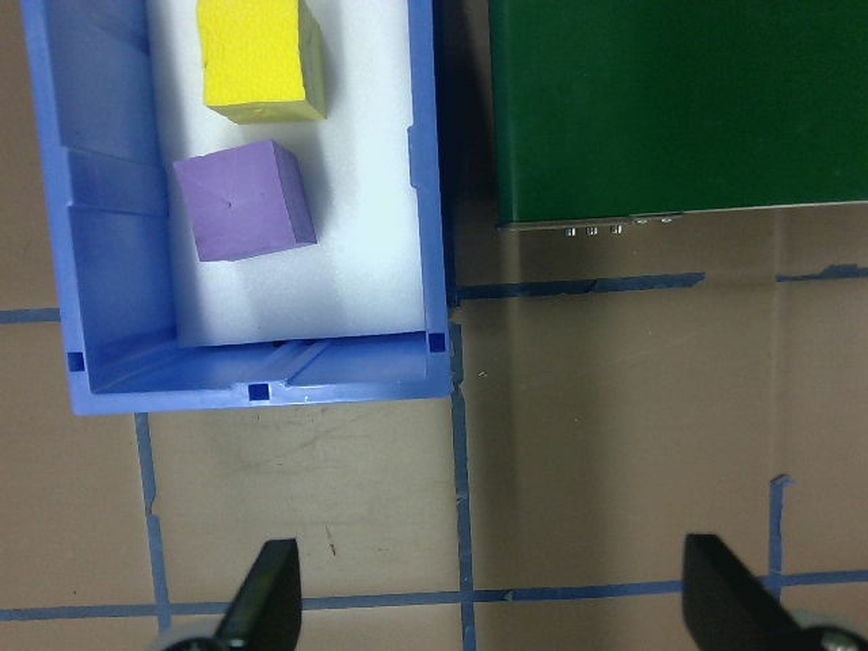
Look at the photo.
Q1. Let's figure out how wide the purple block at x=242, y=202 is. Roughly is fine.
A1. 0.07 m wide.

Q2. How far back from the lens is the yellow block at x=258, y=63? Roughly is fine.
A2. About 0.35 m from the camera.

Q3. What is the depth value of the purple block at x=242, y=202? Roughly is fine.
A3. Close to 0.37 m.

